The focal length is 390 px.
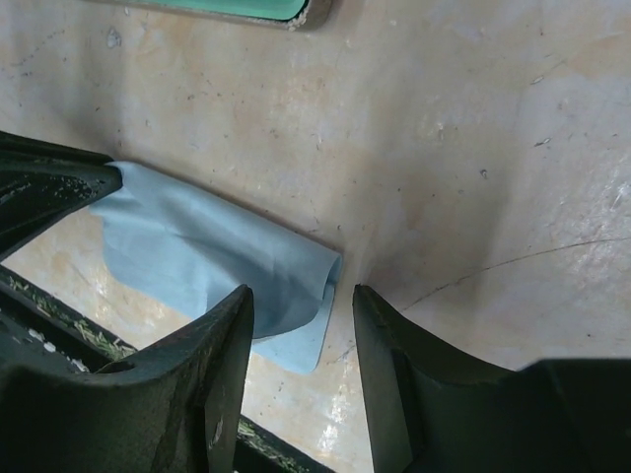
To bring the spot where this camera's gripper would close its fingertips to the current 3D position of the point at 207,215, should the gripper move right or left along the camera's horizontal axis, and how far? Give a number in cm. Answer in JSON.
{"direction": "left", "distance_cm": 4.3}

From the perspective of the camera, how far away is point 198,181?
0.171 m

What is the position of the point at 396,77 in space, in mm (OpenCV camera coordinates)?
(26, -52, 124)

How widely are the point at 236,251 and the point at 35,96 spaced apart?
5.65 inches

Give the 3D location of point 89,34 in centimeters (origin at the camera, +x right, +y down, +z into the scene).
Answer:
(-10.2, -9.3, 17.3)

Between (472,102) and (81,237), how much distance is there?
0.700ft

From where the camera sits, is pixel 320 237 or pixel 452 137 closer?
pixel 452 137

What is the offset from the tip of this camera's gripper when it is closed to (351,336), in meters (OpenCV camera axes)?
(0.019, 0.020, 0.011)

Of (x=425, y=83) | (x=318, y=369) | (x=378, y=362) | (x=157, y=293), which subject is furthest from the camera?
(x=157, y=293)

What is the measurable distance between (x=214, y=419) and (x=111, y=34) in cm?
16.8

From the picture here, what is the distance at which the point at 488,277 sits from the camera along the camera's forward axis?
0.425 feet

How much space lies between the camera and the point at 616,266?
0.370 feet

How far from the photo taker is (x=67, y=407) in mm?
39

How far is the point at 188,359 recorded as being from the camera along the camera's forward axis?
0.255 ft

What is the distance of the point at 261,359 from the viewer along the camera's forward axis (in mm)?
186

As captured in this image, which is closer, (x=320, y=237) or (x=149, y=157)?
(x=320, y=237)

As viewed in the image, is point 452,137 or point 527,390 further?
point 452,137

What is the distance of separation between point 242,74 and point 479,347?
0.439ft

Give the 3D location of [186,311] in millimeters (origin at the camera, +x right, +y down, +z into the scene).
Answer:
(-66, 37, 198)

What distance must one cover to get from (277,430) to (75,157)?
0.162m

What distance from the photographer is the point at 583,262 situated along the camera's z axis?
11.6cm

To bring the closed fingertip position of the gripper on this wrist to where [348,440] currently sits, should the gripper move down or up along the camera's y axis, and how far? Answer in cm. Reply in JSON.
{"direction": "down", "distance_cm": 7.3}

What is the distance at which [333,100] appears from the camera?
13.4 centimetres

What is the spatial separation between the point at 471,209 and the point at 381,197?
31 millimetres

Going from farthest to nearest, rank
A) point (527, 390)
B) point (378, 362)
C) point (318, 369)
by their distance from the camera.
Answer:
point (318, 369), point (378, 362), point (527, 390)

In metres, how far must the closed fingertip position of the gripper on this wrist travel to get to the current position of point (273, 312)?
0.024

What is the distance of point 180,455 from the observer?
0.217 ft
